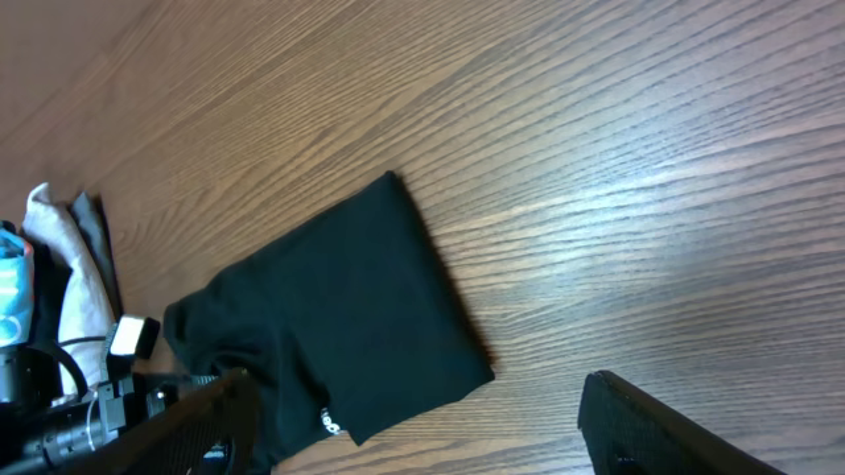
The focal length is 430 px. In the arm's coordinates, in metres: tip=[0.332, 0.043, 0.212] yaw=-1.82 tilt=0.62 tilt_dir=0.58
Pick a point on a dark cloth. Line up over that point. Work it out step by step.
Dark cloth: at (333, 314)
Where the gripper would land: (571, 281)
Error right in the image ~ -0.192 m
Error up in the image ~ -0.040 m
Image right, in the arm's axes = (cos(yaw), sin(yaw)) = (cos(-1.82), sin(-1.82)) = (-0.247, -0.969)
Image up, in the arm's axes = (-sin(yaw), cos(yaw)) = (0.969, -0.247)
Move = error right * image right + error up * image up = -0.192 * (-0.247, -0.969) + (-0.040) * (0.969, -0.247) = (0.009, 0.196) m
Target = tip + move = (0.332, 0.043) + (0.009, 0.196) = (0.341, 0.239) m
Distance to move = sqrt(0.009**2 + 0.196**2) = 0.196 m
Lined up before the move (within 0.02 m)? 0.196 >= 0.02, so no
